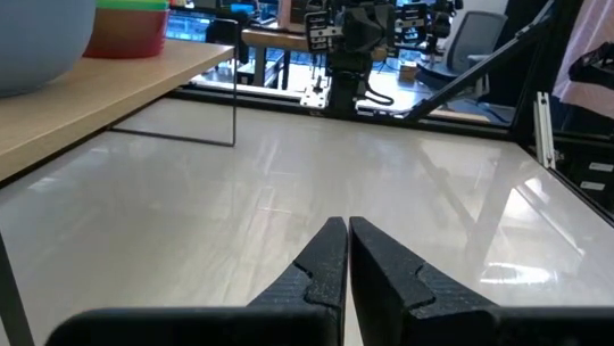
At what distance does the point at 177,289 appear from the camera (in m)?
0.315

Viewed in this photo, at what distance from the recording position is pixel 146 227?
0.388 metres

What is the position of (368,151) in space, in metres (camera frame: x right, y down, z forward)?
(0.110, -0.038, 0.655)

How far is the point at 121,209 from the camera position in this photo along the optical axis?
1.348 feet

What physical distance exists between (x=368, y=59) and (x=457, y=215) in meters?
0.345

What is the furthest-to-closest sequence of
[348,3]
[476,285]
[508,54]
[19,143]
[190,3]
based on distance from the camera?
1. [190,3]
2. [508,54]
3. [348,3]
4. [476,285]
5. [19,143]

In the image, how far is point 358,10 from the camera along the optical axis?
545mm

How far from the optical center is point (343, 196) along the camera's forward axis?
1.639ft

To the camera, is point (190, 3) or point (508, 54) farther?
point (190, 3)

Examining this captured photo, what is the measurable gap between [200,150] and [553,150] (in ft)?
2.141

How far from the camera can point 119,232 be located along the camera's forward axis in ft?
1.231

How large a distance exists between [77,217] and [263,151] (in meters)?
0.285

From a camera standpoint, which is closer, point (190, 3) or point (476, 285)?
point (476, 285)

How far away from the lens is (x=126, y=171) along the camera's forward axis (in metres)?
0.495

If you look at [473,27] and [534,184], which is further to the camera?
[473,27]

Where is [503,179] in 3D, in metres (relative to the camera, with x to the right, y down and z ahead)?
(0.334, 0.011, 0.619)

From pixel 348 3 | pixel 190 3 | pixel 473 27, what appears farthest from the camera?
pixel 190 3

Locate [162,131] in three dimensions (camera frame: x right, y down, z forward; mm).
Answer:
(-248, -71, 632)

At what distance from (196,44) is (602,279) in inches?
22.53

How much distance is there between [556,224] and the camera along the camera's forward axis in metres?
0.495

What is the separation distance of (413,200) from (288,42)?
1791 mm

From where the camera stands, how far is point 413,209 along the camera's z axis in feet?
1.590

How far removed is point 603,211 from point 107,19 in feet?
2.250
